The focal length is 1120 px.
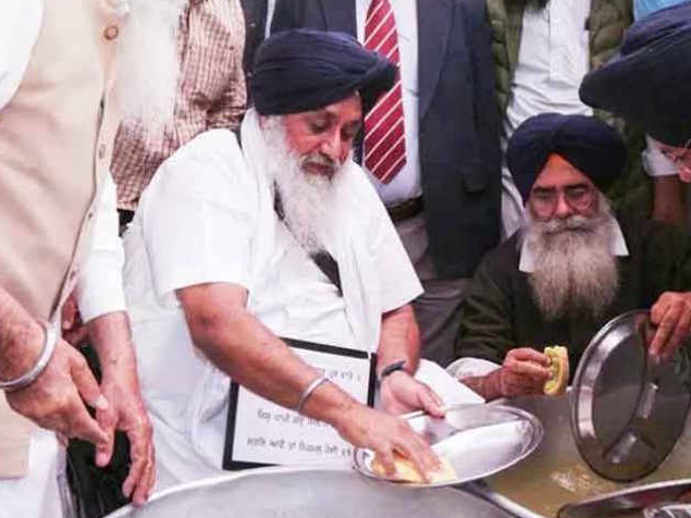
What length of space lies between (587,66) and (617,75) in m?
1.19

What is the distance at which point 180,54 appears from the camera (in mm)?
2453

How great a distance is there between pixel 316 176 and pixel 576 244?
68 cm

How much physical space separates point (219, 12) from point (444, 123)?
58 centimetres

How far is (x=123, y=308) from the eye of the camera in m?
1.42

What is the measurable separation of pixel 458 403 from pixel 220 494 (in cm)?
61

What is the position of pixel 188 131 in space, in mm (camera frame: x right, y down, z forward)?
(-345, -281, 2464)

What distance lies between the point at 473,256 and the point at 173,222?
1.06m

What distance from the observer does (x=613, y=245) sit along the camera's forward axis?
2423 mm

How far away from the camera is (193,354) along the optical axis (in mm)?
1913

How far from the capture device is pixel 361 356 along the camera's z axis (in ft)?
6.34

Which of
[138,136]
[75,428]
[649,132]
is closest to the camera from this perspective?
[75,428]

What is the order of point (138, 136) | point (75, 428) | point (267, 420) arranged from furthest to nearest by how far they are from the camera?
point (138, 136) > point (267, 420) > point (75, 428)

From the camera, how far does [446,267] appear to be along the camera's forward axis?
2724 millimetres

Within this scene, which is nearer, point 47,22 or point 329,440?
point 47,22

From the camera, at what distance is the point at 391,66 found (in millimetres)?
2048

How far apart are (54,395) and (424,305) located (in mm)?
1762

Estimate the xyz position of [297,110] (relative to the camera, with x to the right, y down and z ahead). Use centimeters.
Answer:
(-8, -26, 199)

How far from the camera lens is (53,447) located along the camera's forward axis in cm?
128

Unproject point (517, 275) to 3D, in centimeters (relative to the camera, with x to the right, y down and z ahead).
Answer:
(37, 4, 243)

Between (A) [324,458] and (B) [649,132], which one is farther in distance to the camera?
(A) [324,458]

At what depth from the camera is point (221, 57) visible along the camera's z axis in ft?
8.26

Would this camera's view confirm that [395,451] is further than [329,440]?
No
